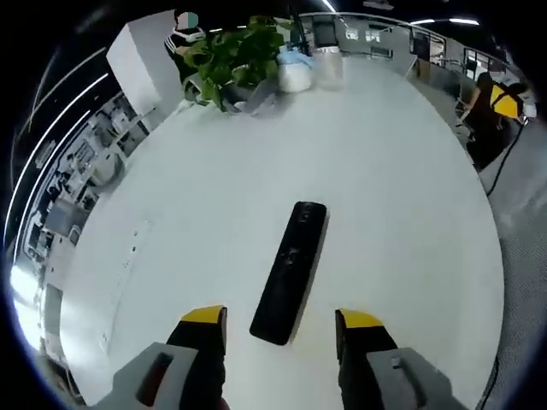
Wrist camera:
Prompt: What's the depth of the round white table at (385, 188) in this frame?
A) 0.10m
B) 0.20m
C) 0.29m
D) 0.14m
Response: B)

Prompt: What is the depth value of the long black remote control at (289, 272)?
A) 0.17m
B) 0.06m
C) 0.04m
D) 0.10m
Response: A)

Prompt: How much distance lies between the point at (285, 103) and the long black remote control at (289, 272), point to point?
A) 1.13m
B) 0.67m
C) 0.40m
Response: C)

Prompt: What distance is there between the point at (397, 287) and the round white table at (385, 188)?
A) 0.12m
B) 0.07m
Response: A)

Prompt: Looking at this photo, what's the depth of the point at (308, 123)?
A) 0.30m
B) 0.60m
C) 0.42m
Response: A)

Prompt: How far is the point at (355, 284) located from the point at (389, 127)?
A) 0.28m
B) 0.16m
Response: A)

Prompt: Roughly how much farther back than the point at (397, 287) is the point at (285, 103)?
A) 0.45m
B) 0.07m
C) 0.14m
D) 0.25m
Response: D)

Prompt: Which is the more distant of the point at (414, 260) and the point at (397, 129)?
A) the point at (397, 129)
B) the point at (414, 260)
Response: A)

